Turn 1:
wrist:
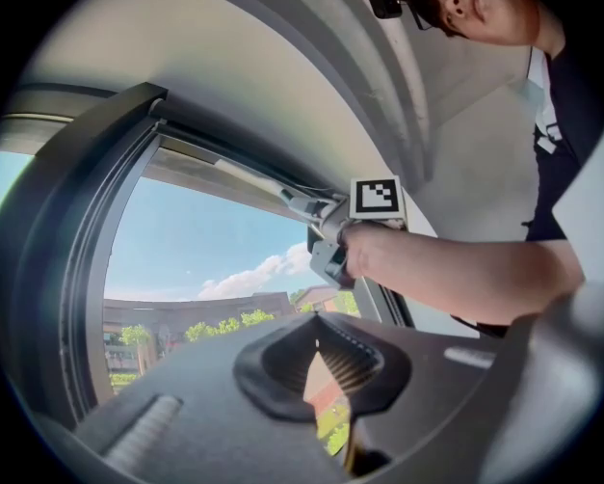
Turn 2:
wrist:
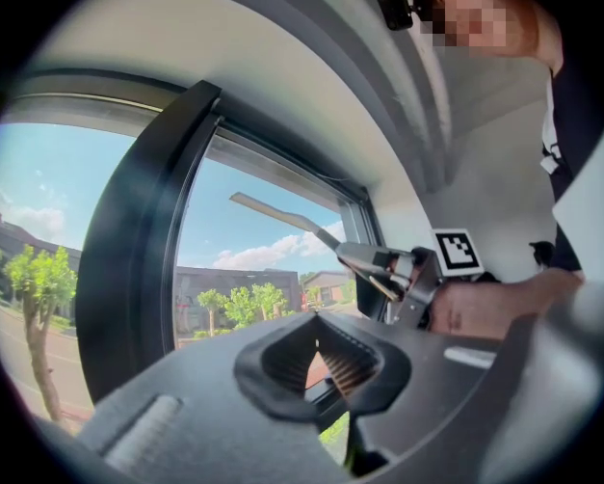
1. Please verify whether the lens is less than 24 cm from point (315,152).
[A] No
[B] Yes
A
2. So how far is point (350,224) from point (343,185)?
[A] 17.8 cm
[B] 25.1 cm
B
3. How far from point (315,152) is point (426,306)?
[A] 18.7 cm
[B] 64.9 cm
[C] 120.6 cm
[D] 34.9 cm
B
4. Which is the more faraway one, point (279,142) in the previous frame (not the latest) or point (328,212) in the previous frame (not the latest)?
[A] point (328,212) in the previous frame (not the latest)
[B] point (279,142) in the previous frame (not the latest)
B
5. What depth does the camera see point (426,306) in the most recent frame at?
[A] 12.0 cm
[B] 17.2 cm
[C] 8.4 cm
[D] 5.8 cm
A
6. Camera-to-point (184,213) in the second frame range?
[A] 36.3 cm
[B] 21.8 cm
B
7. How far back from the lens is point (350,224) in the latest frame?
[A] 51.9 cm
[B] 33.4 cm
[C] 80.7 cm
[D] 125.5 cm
C
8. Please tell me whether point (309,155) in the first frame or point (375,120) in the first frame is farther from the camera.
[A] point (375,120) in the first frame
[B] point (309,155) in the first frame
A
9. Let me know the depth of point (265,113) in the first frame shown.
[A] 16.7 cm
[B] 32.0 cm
B
